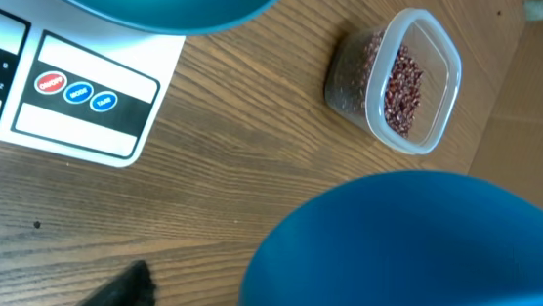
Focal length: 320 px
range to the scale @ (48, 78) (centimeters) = 16.8
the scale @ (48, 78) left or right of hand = left
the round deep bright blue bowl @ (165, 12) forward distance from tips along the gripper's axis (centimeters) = 8.9
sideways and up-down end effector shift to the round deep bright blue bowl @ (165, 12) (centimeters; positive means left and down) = 3.3, -7.2
